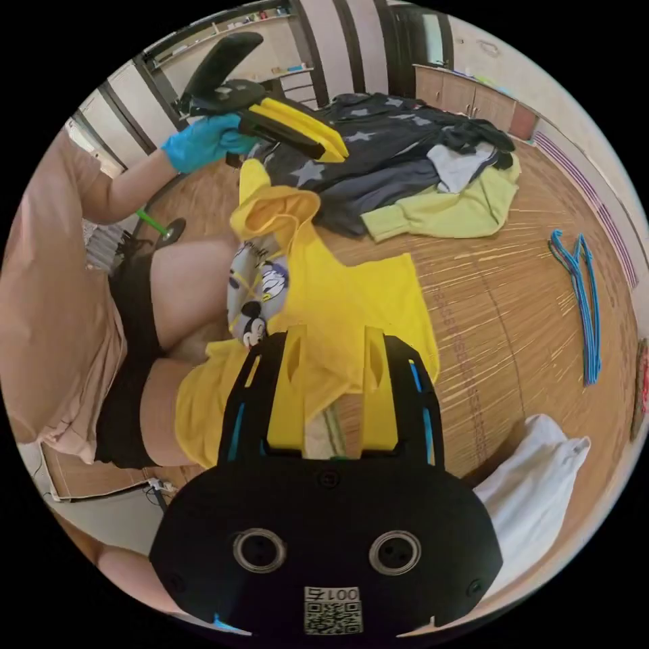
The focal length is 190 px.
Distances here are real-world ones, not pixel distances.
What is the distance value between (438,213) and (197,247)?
1.346 feet

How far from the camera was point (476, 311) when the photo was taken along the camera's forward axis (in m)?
0.217

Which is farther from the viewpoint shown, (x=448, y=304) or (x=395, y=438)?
(x=448, y=304)

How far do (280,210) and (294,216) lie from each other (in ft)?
0.081

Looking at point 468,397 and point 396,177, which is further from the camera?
point 396,177

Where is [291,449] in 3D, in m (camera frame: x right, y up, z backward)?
(-0.012, -0.041, -0.058)

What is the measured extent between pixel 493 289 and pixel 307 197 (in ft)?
1.035

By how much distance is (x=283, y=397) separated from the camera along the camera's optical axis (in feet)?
0.240

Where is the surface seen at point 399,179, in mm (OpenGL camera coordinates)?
(137, 282, -275)

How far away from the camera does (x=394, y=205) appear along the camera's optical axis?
262 millimetres

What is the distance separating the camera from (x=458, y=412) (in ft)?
0.632

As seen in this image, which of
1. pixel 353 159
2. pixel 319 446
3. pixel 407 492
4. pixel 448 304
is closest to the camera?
pixel 407 492

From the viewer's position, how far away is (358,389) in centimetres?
20.0

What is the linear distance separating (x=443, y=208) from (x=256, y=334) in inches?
14.64

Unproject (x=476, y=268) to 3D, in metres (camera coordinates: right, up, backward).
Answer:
(0.235, 0.096, -0.231)

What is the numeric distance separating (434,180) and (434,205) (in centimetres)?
8.1

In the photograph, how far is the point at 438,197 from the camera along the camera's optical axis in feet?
0.844

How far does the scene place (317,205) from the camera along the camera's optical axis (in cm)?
23.9

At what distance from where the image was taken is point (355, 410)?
7.77 inches

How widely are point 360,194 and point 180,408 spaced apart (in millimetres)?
425

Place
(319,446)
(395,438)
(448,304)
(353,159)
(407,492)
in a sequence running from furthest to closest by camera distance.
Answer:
(353,159) → (448,304) → (319,446) → (395,438) → (407,492)

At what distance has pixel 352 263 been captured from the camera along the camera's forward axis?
0.853 ft

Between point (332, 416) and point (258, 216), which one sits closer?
point (332, 416)
